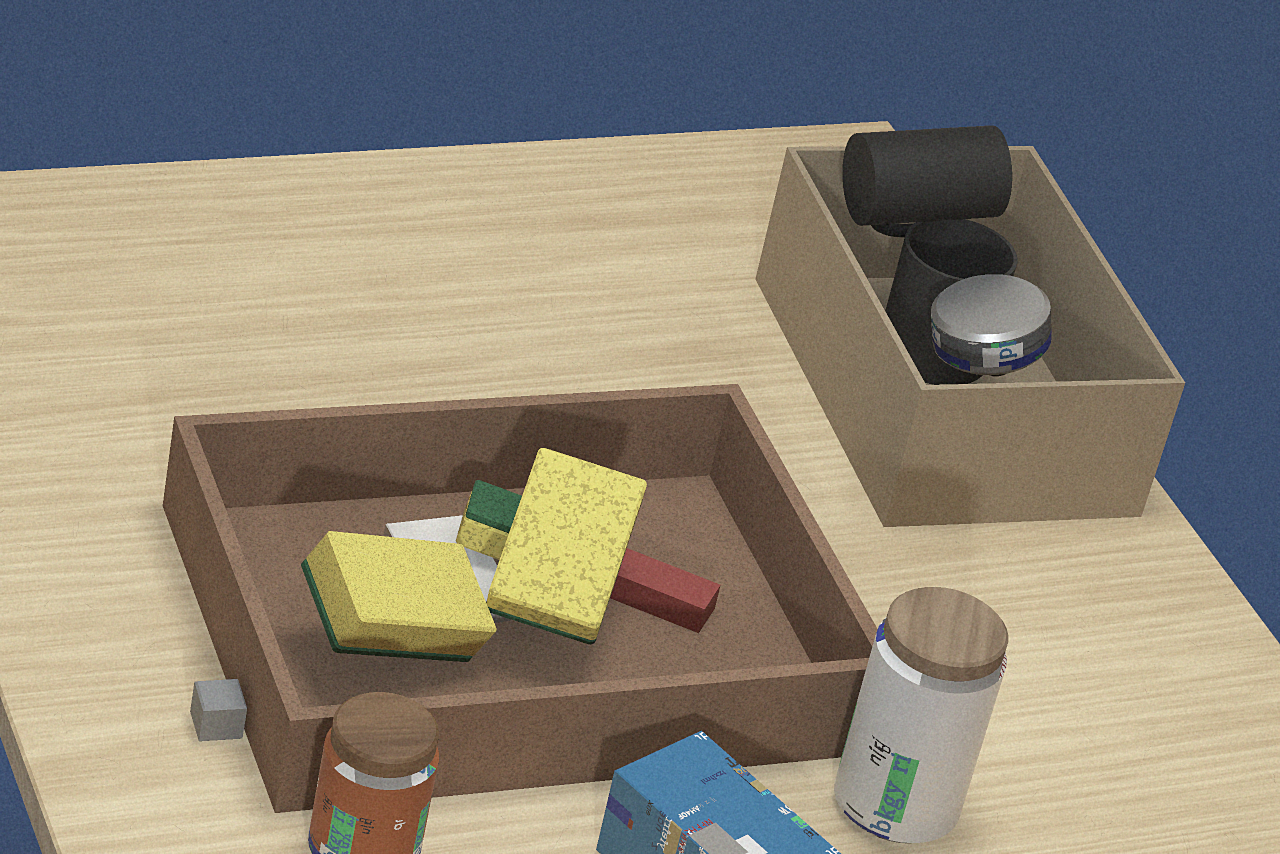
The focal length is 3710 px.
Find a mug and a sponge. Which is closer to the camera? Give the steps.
Mug: pixel (926, 176), depth ≈ 267.0 cm
Sponge: pixel (566, 546), depth ≈ 237.8 cm
Depths: 237.8 < 267.0
Answer: sponge
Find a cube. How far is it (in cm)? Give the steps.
Pixel: (218, 710)
Endpoints: (216, 680), (220, 739)
Span in the image = √((220 − 216)² + (739 − 680)²) = 59 px
Real span ≈ 3.6 cm
Depth = focal length × real span / span in the image = 3710 × 3.6 / 59 = 226.4 cm
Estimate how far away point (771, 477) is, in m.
2.495
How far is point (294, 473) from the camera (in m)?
2.472
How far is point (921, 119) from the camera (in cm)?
491.4
